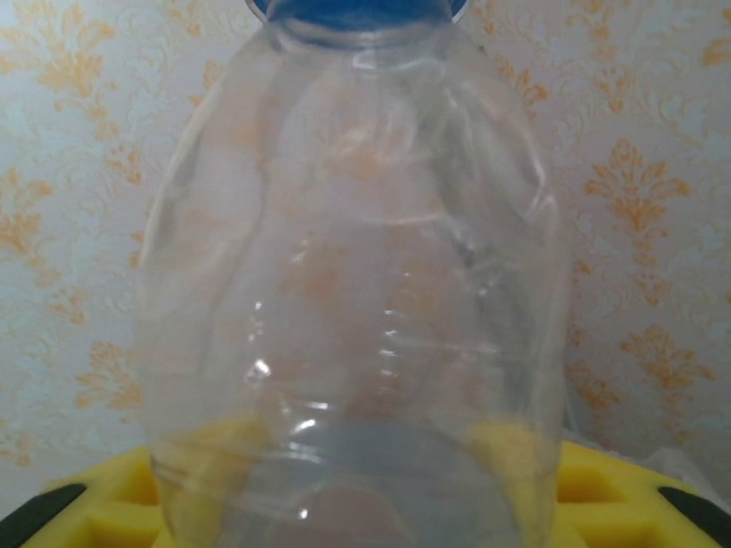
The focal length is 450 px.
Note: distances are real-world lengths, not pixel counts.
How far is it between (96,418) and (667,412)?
1.272 feet

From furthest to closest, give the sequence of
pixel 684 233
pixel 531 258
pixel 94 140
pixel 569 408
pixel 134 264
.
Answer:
pixel 569 408 > pixel 531 258 > pixel 134 264 > pixel 94 140 > pixel 684 233

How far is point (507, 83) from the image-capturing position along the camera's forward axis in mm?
280

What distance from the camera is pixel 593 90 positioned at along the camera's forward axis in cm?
23.5

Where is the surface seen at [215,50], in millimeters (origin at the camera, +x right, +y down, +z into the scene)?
(-95, -135, 272)

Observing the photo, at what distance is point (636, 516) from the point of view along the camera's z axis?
0.058m

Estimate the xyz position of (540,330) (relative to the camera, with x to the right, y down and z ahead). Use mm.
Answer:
(129, 45, 336)

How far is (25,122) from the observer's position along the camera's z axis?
0.788 ft

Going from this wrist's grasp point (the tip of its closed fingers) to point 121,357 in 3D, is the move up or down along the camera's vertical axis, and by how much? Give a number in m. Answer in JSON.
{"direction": "down", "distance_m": 0.021}

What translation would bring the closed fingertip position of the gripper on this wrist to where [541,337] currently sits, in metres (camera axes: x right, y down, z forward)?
(0.130, 0.016, 0.244)

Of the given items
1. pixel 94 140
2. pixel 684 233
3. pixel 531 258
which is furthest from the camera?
pixel 531 258

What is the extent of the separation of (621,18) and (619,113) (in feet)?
0.147

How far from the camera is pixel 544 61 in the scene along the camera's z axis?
0.823 ft

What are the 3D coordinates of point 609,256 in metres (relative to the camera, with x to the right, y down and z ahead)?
(0.154, -0.009, 0.285)

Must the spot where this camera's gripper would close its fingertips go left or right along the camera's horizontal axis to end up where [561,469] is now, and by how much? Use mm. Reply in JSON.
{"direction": "right", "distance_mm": 30}

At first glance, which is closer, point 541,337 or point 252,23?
point 252,23

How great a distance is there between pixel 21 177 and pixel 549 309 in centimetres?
34.8

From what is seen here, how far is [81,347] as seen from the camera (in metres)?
0.273

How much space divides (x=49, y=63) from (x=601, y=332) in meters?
0.391

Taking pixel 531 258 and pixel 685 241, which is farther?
pixel 531 258

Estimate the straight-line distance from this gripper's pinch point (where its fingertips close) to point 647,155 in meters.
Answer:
0.218

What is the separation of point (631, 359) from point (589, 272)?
0.072m

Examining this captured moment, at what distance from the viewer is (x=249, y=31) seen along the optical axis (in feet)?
0.911

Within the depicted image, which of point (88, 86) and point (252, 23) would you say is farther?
point (252, 23)

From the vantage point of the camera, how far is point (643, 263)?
10.44 inches

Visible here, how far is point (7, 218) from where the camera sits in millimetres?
245

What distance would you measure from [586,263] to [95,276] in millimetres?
317
